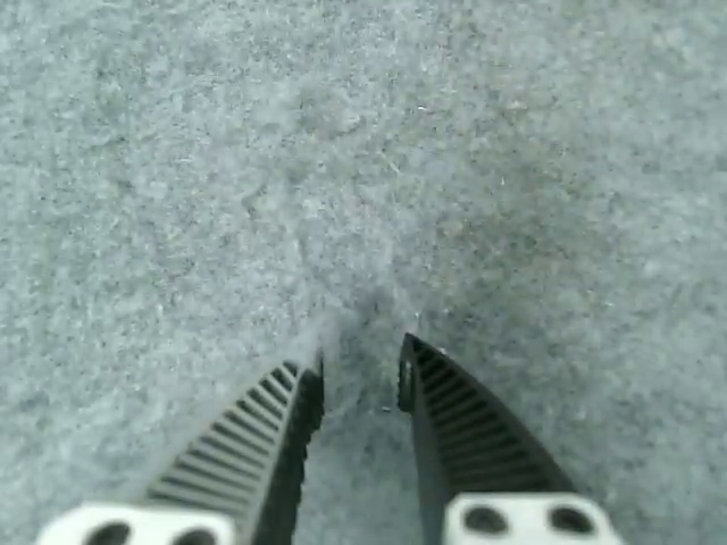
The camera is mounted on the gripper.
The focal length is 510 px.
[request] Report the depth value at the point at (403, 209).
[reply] About 7 inches from the camera.
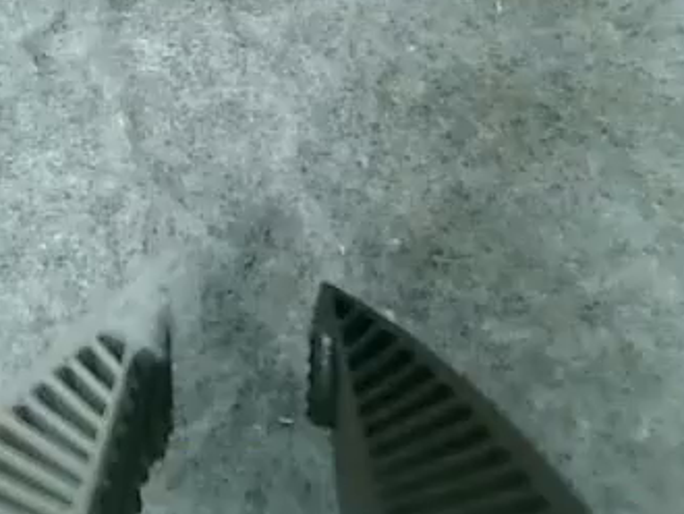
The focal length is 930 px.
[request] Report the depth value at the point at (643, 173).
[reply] About 7 inches from the camera.
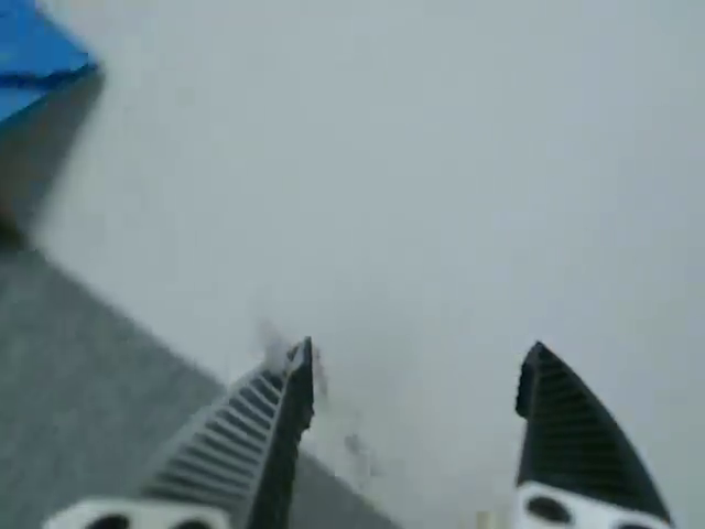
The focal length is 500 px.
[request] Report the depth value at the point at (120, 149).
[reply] About 15 inches from the camera.
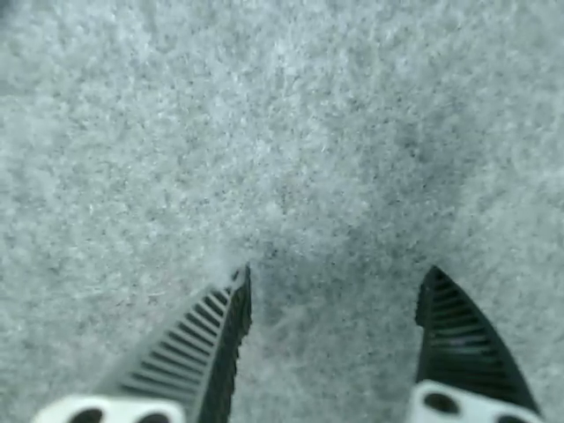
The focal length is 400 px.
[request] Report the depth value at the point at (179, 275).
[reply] About 6 inches from the camera.
